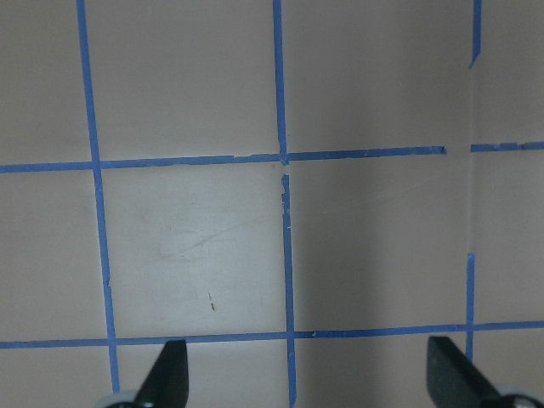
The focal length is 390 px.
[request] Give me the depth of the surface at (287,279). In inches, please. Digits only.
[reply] 20.4
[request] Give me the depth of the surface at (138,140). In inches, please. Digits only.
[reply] 19.5
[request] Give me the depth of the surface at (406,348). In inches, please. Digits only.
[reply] 20.8
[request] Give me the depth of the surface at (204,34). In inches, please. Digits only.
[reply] 18.9
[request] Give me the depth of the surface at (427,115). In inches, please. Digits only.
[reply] 19.3
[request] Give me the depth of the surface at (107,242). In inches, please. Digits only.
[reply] 20.2
